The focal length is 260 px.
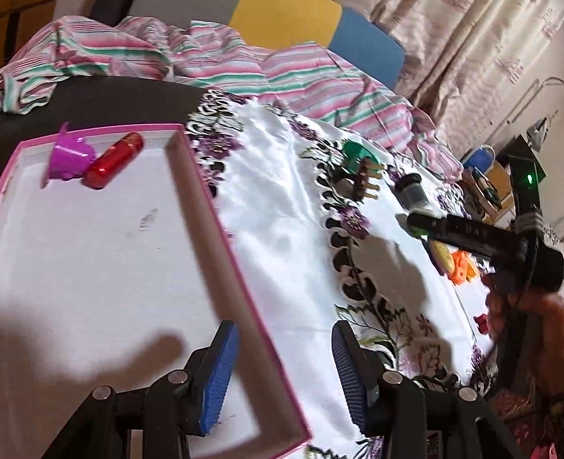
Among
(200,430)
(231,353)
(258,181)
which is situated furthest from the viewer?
(258,181)

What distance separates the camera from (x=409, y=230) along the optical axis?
0.392 metres

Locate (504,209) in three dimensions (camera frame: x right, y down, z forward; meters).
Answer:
(1.976, -0.242, 1.735)

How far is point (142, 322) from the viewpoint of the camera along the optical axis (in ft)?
0.465

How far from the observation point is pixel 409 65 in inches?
40.82

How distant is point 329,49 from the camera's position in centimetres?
84.6

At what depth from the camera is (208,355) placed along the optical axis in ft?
0.289

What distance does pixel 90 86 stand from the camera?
0.306 m

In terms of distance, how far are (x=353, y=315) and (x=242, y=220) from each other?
13.2cm

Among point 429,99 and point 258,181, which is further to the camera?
point 429,99

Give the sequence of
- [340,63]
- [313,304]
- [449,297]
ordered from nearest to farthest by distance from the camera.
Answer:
[313,304]
[449,297]
[340,63]

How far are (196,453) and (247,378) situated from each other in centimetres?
5.9

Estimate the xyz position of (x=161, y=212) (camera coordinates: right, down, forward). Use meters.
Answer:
(-0.100, -0.016, 0.205)

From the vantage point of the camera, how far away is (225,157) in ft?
0.953

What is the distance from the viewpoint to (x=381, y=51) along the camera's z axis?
0.909m

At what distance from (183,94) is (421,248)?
0.453 meters

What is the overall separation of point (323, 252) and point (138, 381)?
0.656 feet

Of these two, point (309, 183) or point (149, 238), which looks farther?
point (309, 183)

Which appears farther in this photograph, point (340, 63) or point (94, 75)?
point (340, 63)

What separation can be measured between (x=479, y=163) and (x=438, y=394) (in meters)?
2.405

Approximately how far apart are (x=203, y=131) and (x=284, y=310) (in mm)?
243

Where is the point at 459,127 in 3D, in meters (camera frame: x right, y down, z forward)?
(1.133, -0.691, 1.332)

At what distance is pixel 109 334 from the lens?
12.7 centimetres
